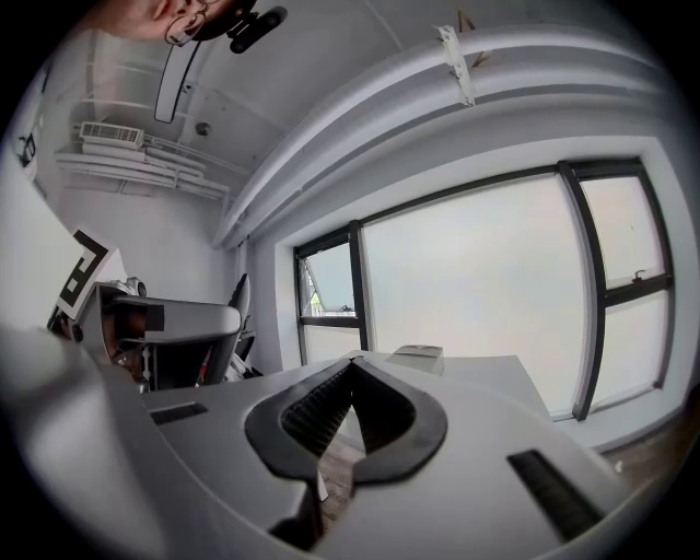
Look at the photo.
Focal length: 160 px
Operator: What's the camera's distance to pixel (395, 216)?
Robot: Its depth is about 126.1 cm.
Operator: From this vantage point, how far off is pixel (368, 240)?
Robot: The camera is 142.7 cm from pixel (368, 240).
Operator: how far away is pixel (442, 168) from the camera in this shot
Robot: That's 77.1 cm.
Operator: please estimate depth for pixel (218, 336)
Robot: I'd say 10.6 cm.
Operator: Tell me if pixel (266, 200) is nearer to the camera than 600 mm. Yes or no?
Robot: no
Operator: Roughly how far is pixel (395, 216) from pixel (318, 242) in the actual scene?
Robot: Best guess: 85.7 cm.
